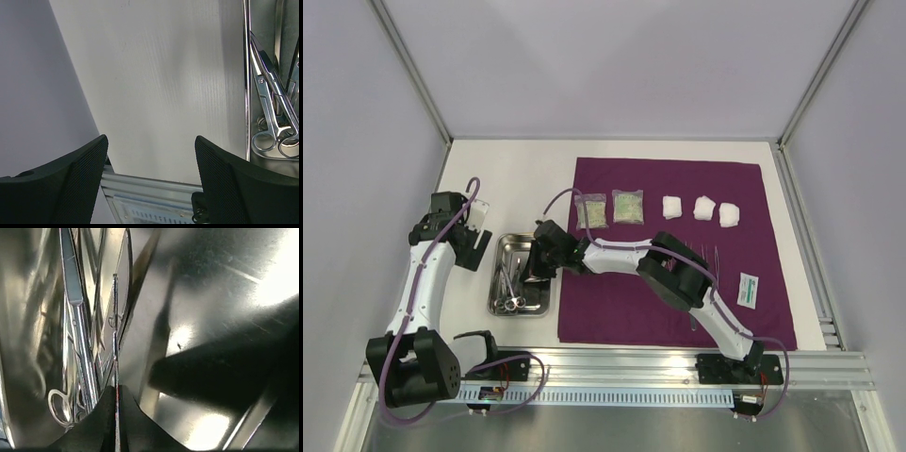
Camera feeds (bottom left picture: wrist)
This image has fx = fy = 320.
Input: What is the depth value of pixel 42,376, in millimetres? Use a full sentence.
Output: Looking through the camera, pixel 42,376 is about 193 millimetres away.
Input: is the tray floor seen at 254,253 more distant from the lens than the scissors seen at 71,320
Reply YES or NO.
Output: NO
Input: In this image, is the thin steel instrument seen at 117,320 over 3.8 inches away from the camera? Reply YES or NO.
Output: YES
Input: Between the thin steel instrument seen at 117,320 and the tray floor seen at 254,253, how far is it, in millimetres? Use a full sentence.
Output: The straight-line distance between the tray floor seen at 254,253 and the thin steel instrument seen at 117,320 is 71 millimetres.
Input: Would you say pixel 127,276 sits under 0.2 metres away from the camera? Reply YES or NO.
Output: YES
